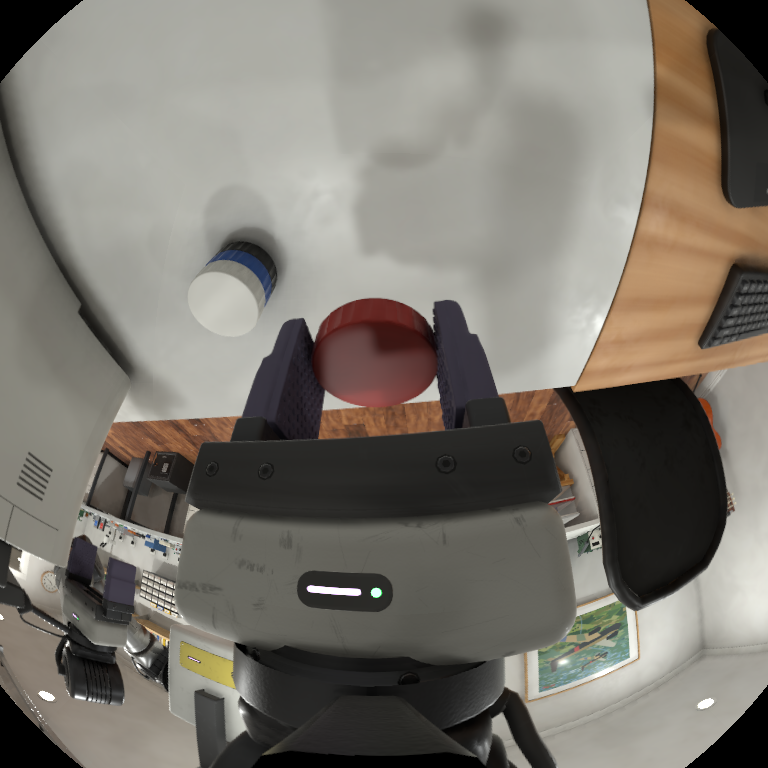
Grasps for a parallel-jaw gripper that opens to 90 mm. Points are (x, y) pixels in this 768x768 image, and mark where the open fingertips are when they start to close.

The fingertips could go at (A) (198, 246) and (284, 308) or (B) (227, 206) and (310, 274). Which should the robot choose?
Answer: A

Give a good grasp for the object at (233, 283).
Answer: [[199, 254], [277, 309]]

